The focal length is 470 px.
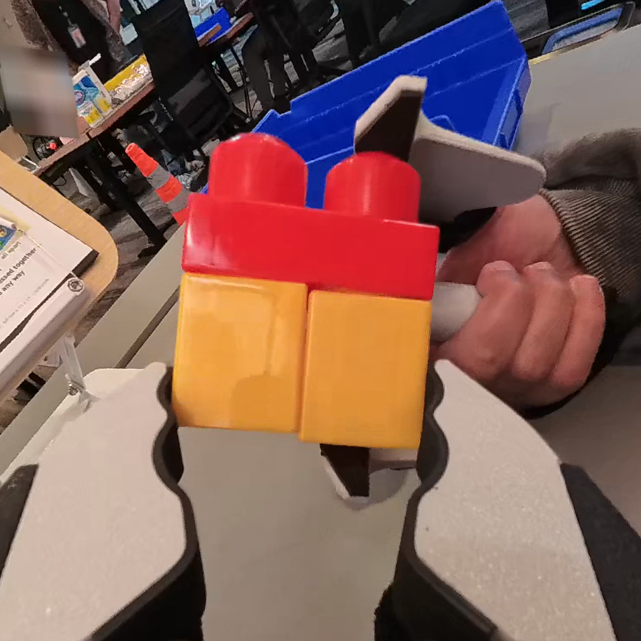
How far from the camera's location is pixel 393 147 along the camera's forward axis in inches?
5.40

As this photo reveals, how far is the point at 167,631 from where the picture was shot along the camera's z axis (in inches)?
2.47

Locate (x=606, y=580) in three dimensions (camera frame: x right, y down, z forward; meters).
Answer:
(0.041, 0.037, 0.064)

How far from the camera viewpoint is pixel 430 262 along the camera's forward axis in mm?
120

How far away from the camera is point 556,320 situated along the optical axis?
19.2cm

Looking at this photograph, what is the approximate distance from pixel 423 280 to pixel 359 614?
188mm

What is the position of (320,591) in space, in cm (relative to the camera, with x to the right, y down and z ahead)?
(0.0, 14.8, 23.9)

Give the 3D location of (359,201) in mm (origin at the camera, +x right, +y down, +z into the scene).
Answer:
(9, -29, 127)

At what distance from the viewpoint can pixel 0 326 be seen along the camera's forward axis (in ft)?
1.251

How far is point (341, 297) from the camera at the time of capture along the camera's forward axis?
0.117m

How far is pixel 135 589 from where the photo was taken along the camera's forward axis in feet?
0.198

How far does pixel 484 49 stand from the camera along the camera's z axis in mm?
514

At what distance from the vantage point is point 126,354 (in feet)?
1.944
